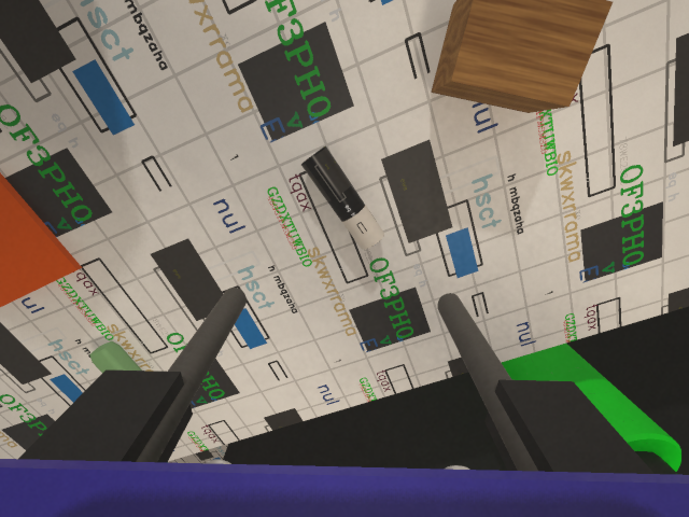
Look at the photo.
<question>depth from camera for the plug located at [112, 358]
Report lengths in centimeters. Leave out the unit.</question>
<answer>21.9</answer>
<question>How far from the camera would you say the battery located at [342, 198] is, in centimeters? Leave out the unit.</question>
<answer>17.0</answer>
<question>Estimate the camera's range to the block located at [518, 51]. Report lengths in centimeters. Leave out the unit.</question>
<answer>13.1</answer>
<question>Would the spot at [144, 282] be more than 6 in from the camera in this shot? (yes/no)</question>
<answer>Yes</answer>
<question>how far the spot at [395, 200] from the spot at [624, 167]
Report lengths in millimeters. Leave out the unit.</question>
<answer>145</answer>
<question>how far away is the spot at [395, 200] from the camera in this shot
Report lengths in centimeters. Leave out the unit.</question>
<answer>18.9</answer>
